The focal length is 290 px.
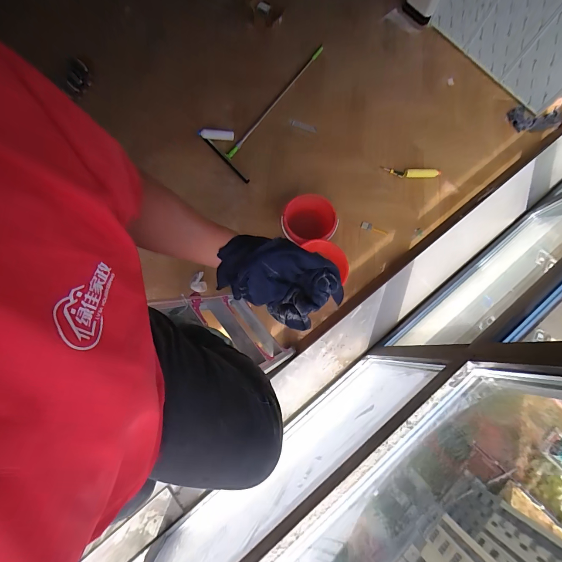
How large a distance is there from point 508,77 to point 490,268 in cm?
130.7

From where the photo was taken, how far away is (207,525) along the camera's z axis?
4.112 ft

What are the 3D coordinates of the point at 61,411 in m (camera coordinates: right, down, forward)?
(-0.152, 0.090, 0.203)

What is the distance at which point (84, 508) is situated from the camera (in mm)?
235

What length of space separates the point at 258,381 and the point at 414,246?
1.57m

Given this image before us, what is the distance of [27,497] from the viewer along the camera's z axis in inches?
7.55

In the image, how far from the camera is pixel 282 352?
1358 millimetres

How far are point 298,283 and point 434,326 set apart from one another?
1344mm

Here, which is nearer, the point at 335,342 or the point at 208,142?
the point at 335,342

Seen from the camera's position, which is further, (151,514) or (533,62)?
(533,62)

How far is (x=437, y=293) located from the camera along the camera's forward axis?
1603mm

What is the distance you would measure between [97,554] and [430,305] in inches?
75.23

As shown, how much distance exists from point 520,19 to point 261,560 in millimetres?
2832

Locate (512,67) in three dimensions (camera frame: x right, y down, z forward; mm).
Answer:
(1459, -1344, 1847)

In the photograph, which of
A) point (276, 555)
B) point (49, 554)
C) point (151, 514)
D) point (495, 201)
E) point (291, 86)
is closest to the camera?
point (49, 554)

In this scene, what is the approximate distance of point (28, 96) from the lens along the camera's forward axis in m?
0.18

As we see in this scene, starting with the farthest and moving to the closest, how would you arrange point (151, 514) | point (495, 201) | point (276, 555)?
point (495, 201) > point (151, 514) > point (276, 555)

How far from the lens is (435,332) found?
1550 mm

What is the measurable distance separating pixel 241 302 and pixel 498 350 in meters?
1.06

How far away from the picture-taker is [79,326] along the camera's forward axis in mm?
208

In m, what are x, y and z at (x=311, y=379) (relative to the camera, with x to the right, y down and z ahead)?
(0.155, 0.502, 1.497)

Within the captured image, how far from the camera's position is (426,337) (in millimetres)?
1561

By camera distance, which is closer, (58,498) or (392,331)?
(58,498)
